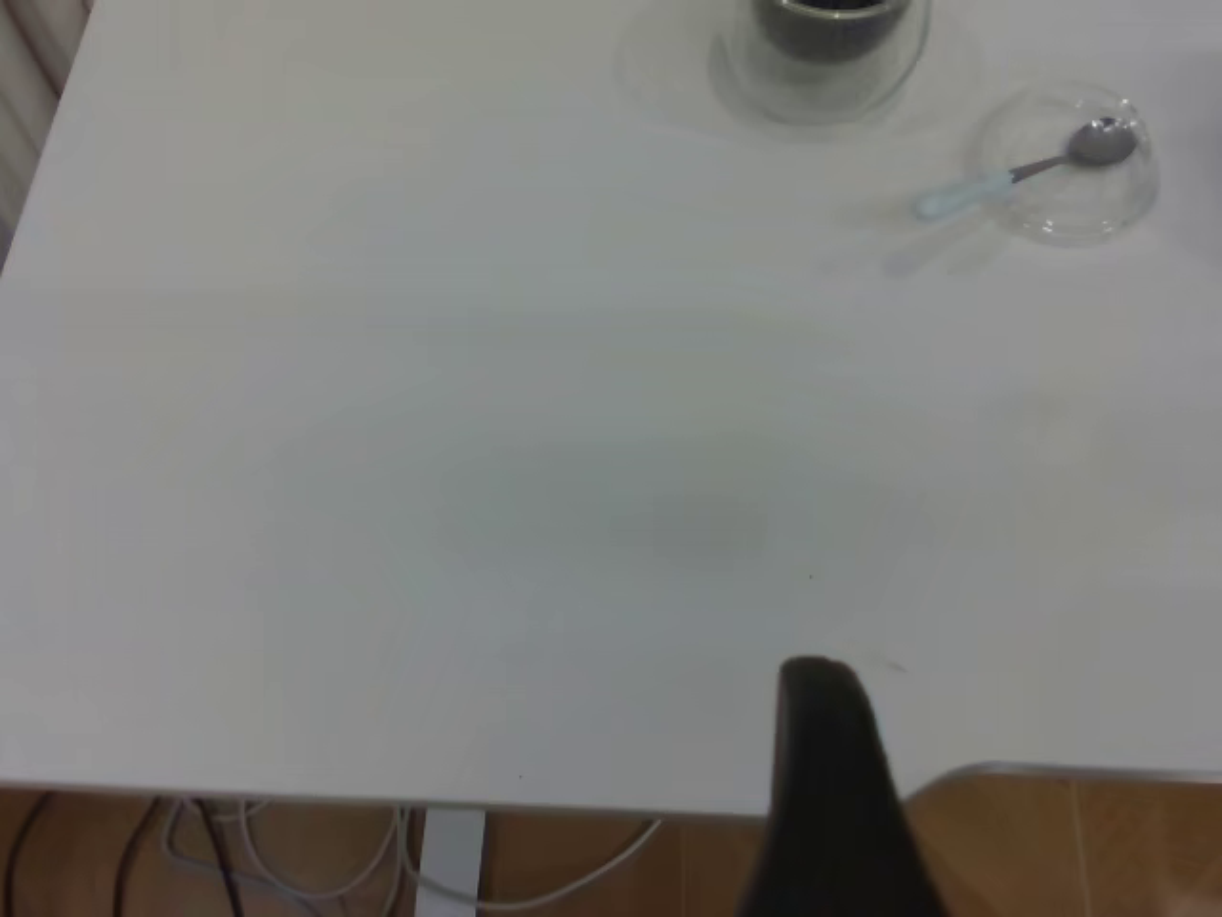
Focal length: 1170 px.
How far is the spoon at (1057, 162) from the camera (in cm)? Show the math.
Actual span ~ 11.7 cm
Edges: (924, 221), (1132, 130)
Apparent span = sqrt((1132 - 924)**2 + (221 - 130)**2) = 227 px
Depth = focal length * actual span / apparent span = 1170 * 11.7 / 227 = 60.3 cm
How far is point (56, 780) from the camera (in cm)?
45.2
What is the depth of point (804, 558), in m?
0.489
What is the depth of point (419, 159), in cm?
58.0
